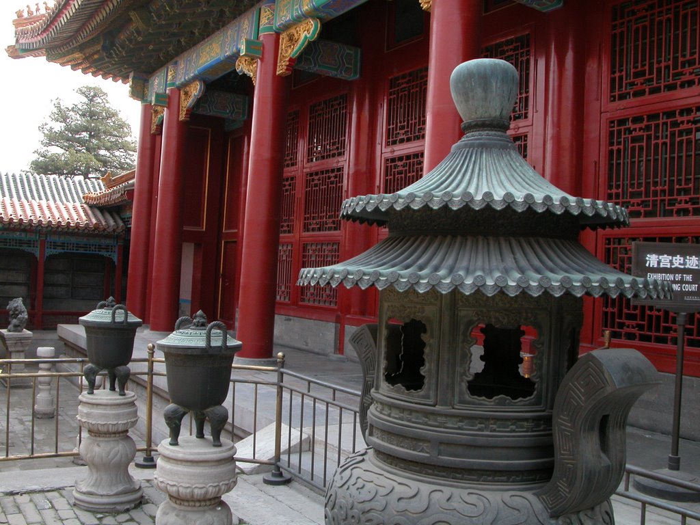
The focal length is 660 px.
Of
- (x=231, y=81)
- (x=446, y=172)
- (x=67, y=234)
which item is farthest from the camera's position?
(x=67, y=234)

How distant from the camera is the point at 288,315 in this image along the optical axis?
11.7m

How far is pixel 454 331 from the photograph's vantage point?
2.46m

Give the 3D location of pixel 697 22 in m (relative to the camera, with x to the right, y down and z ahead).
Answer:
(3.05, -2.10, 5.84)

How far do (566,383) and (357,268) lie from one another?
837 millimetres

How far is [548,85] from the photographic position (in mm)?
7078

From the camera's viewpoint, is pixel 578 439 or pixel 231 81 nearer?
pixel 578 439

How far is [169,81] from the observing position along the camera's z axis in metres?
13.0

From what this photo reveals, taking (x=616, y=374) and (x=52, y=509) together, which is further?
(x=52, y=509)

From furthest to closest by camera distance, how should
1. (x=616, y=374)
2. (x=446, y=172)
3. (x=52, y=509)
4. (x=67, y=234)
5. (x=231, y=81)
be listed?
(x=67, y=234)
(x=231, y=81)
(x=52, y=509)
(x=446, y=172)
(x=616, y=374)

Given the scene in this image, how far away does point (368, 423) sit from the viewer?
2.98m

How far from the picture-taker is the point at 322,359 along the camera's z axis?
10.3 m

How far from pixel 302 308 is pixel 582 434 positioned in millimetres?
9242

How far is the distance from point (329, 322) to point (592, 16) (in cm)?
587

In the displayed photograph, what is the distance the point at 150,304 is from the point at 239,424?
8210 millimetres

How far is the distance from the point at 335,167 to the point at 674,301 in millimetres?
7116

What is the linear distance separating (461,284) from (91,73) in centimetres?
1547

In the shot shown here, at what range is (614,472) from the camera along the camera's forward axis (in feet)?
7.54

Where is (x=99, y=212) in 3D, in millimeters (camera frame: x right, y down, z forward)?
(-6817, -1349, 18094)

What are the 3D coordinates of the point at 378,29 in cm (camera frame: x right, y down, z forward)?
(43, -352, 1006)

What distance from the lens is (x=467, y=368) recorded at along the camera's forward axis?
2467 millimetres

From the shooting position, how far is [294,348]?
11.4m
